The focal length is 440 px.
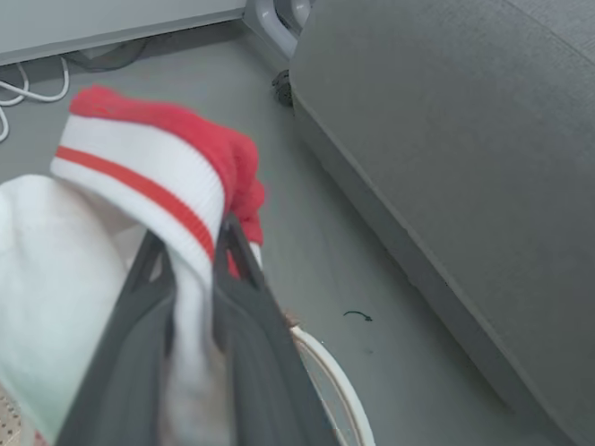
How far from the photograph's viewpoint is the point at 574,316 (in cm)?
37.6

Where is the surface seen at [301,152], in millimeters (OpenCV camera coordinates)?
(6, -110, 687)

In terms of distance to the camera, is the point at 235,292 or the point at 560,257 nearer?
the point at 235,292

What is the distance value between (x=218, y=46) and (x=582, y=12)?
577 millimetres

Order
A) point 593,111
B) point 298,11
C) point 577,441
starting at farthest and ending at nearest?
1. point 298,11
2. point 577,441
3. point 593,111

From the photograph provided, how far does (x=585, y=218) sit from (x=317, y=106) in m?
0.299

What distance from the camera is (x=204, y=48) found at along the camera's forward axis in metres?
0.768

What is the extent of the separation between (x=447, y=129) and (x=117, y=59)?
21.07 inches

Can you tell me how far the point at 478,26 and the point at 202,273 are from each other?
15.17 inches

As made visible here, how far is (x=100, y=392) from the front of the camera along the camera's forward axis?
0.059m

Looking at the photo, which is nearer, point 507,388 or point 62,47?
point 507,388

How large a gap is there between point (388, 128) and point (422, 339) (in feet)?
0.852

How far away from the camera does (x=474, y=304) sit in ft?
1.483

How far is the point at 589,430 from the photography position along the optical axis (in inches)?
15.75

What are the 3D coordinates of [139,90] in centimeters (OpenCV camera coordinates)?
(-25.3, -21.7, 66.5)

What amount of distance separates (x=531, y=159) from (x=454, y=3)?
148mm

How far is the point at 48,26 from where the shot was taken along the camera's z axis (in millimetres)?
536

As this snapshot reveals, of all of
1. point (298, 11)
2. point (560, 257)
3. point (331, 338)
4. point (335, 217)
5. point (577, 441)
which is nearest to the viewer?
point (560, 257)

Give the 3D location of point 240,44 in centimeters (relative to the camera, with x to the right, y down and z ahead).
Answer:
(-10.4, -33.8, 80.0)

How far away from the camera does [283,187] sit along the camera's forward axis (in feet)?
2.093

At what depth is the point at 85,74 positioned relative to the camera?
651mm

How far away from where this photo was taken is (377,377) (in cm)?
52.5

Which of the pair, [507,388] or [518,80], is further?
[507,388]
